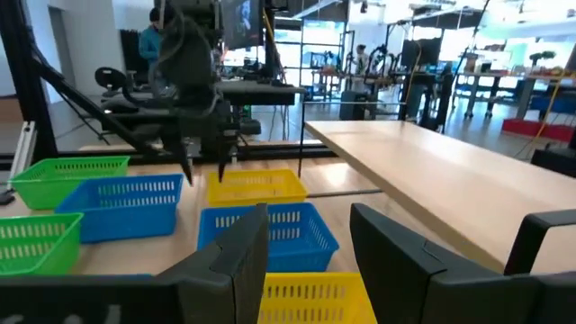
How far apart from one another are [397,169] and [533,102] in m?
4.771

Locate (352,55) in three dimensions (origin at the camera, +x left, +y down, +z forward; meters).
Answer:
(-0.768, -1.285, 3.453)

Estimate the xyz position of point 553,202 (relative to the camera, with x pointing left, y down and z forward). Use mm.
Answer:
(-221, 31, 240)

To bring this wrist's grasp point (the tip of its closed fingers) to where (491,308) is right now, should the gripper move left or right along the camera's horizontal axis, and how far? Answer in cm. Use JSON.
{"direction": "right", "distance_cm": 2.1}

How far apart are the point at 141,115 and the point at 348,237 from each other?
2.742 feet

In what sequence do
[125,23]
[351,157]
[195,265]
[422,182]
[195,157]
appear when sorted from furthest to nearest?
[125,23], [195,157], [351,157], [422,182], [195,265]

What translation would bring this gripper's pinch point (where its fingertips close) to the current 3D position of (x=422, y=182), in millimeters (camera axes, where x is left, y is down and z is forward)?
(-113, -2, 157)

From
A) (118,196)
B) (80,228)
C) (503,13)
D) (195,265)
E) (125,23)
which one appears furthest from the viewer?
(125,23)

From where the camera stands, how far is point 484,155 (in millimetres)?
357

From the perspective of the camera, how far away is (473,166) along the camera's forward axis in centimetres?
31.7

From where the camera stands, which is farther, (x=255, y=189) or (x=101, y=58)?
(x=101, y=58)

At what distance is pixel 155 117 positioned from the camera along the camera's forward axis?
99.7cm

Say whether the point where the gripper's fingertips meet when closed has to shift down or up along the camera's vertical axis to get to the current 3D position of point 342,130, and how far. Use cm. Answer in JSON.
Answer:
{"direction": "up", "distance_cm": 7.0}

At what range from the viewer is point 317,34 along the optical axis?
11.254 feet

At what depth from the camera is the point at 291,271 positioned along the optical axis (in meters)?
0.322

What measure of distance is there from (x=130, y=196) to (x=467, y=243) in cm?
48.2

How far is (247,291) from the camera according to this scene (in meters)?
0.072

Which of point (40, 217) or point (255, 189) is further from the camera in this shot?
point (255, 189)

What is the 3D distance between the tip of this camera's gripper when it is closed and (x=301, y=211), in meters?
0.309

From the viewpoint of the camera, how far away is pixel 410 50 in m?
3.228

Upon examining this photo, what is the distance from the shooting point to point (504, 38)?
334.1cm

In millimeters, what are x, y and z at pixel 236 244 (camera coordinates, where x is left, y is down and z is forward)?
(13, 20, 72)

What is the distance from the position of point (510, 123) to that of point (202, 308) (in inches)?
185.73

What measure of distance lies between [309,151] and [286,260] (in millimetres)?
504

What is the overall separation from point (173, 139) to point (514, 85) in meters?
4.576

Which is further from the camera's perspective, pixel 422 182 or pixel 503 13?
pixel 503 13

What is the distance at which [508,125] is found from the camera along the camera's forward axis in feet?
12.235
